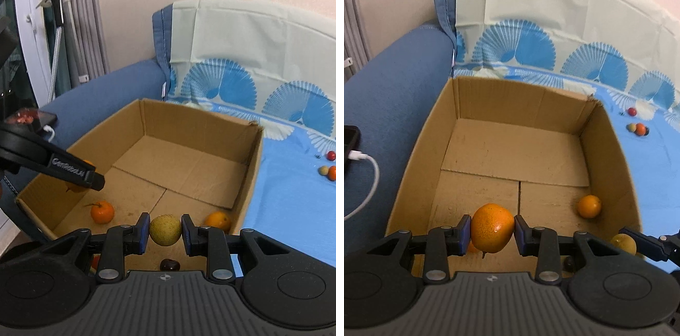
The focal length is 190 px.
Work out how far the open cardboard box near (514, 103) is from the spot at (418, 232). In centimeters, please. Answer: 27.8 cm
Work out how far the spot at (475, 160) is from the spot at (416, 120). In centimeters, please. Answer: 12.4 cm
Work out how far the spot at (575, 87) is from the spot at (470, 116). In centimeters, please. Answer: 37.8 cm
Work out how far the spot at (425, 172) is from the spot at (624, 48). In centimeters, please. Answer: 72.8 cm
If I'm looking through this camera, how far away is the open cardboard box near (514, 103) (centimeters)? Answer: 35.4 cm
